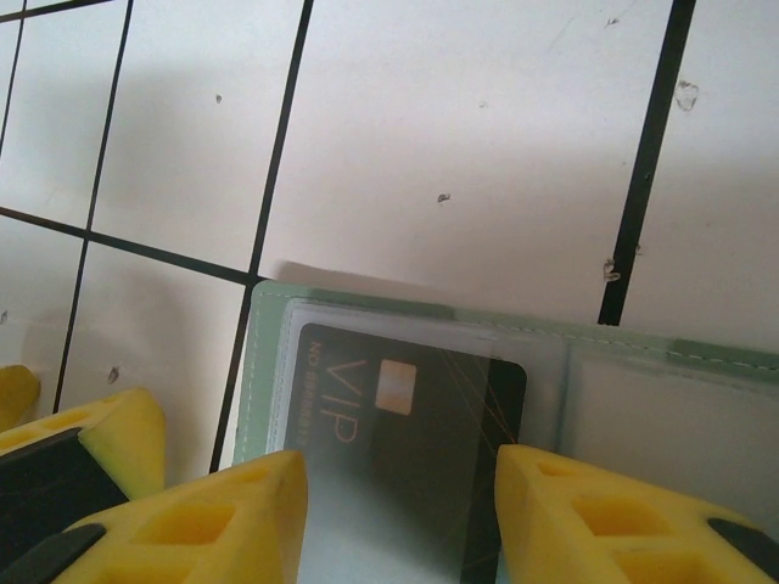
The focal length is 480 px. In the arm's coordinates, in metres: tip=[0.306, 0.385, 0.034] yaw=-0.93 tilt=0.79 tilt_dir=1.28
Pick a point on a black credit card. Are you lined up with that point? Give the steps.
Black credit card: pixel (398, 425)
Going straight down, the gripper lands at: (432, 461)
Offset right in the picture ≈ -0.008 m
Offset up in the picture ≈ 0.008 m
Picture right, in the arm's axes = (cos(yaw), sin(yaw)) = (cos(-0.93), sin(-0.93)) = (0.598, -0.802)
Picture up, in the arm's axes = (-sin(yaw), cos(yaw)) = (0.802, 0.598)
Move = offset right · picture right + offset up · picture up = -0.008 · (0.598, -0.802) + 0.008 · (0.802, 0.598) = (0.002, 0.011) m
New position = tip + move = (0.306, 0.385) + (0.002, 0.011) = (0.308, 0.396) m
Length of the move = √(0.002² + 0.011²) = 0.011 m
Lined up (within 0.02 m)? 0.011 < 0.02, so yes
